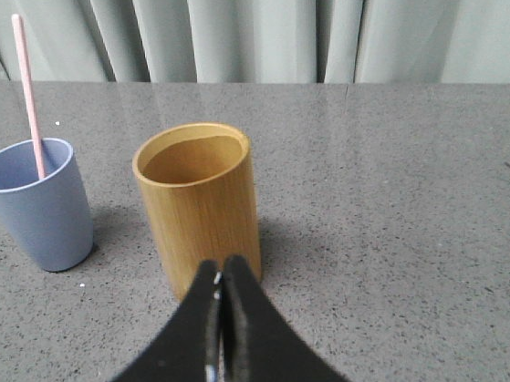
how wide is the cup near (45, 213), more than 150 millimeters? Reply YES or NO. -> NO
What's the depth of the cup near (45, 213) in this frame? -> 361 millimeters
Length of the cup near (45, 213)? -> 119 millimeters
